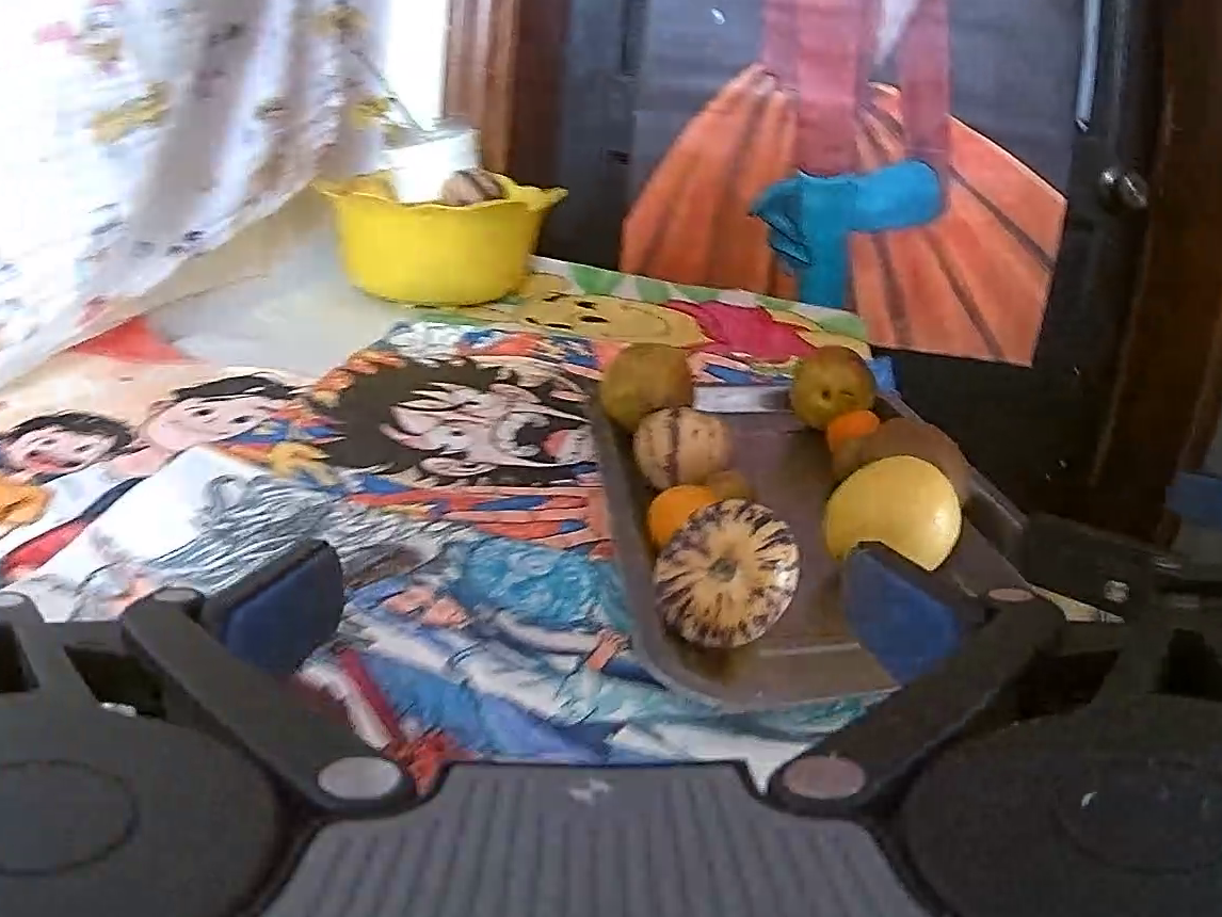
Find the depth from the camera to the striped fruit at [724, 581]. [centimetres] 25.9 centimetres
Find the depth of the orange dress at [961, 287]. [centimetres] 98.9 centimetres
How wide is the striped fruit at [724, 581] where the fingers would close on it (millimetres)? 53 millimetres
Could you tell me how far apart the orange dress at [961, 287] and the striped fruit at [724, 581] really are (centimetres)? 87.7 centimetres
